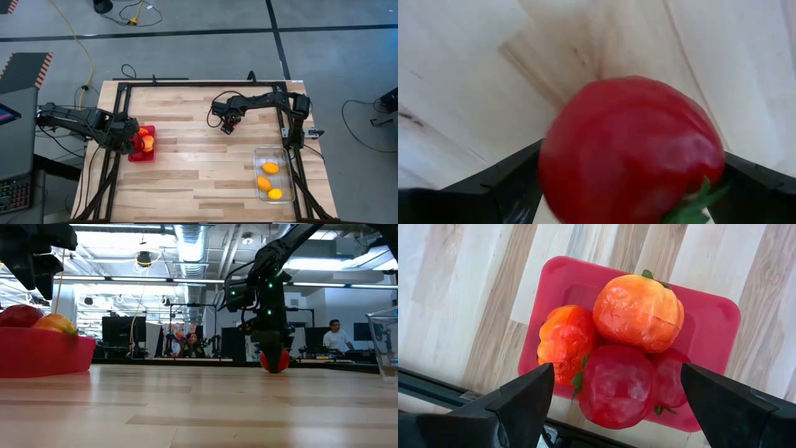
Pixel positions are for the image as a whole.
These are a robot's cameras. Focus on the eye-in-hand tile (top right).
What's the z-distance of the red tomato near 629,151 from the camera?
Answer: approximately 0.065 metres
